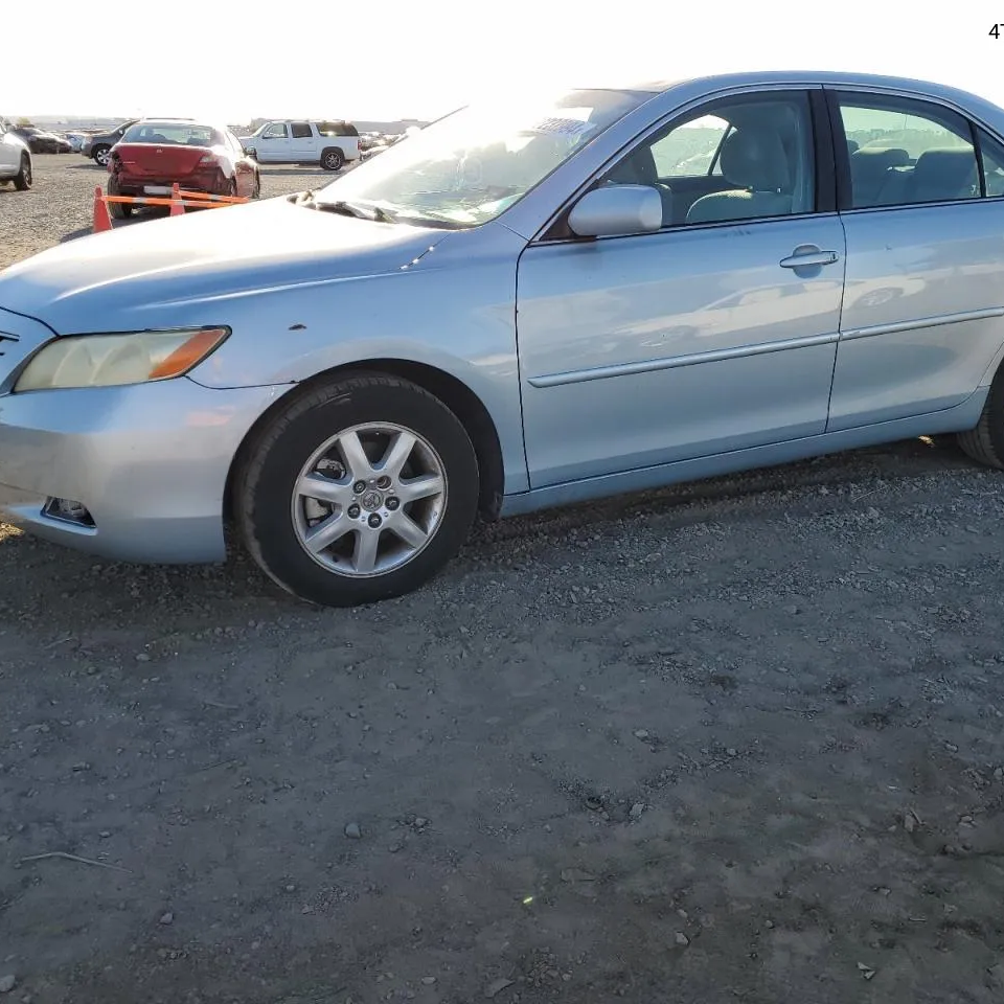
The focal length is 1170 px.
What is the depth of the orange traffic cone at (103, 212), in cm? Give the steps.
Opposite edges: (101, 185), (101, 232)
True size: about 37.7 cm
Size in the image = 232 - 185 = 47 px
Depth = focal length * true size / size in the image = 1170 * 37.7 / 47 = 938.5 cm
